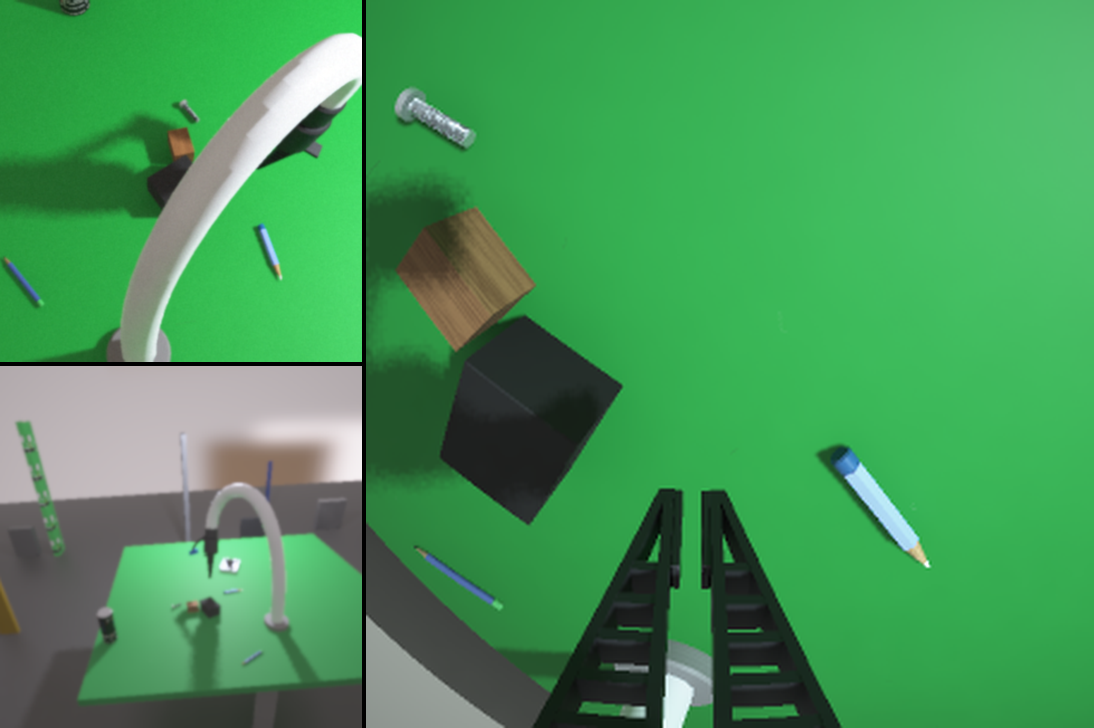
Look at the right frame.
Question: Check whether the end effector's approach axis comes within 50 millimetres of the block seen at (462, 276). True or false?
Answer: False.

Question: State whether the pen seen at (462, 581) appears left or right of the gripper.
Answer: Left.

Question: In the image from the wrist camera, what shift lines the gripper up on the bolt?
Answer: Left by 121 millimetres, up by 107 millimetres.

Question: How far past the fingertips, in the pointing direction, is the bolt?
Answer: 109 millimetres.

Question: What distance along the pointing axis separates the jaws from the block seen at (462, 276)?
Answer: 83 millimetres.

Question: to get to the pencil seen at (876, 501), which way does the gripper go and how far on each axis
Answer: Right by 81 millimetres, down by 62 millimetres, forward by 68 millimetres.

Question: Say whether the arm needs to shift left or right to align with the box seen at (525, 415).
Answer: Left.

